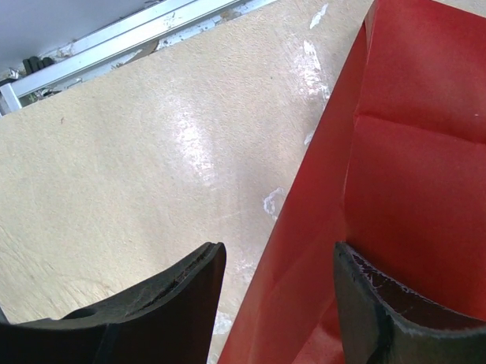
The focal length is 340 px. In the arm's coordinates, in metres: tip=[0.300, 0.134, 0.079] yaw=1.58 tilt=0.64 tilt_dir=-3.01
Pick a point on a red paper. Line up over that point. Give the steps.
Red paper: at (460, 175)
Going straight down, the gripper lands at: (285, 226)
Gap right in the image ≈ 0.086 m
Gap up in the image ≈ 0.029 m
Image right, in the arm's axes = (cos(yaw), sin(yaw)) = (cos(1.58), sin(1.58)) = (-0.009, 1.000)
Image up, in the arm's axes = (-sin(yaw), cos(yaw)) = (-1.000, -0.009)
Move = gap right · image right + gap up · image up = 0.086 · (-0.009, 1.000) + 0.029 · (-1.000, -0.009) = (-0.030, 0.086) m
Goal = tip + move = (0.300, 0.134) + (-0.030, 0.086) = (0.270, 0.220) m
Length of the move = √((-0.030)² + 0.086²) = 0.091 m
Lined up already (within 0.02 m)? 0.091 ≥ 0.02, so no
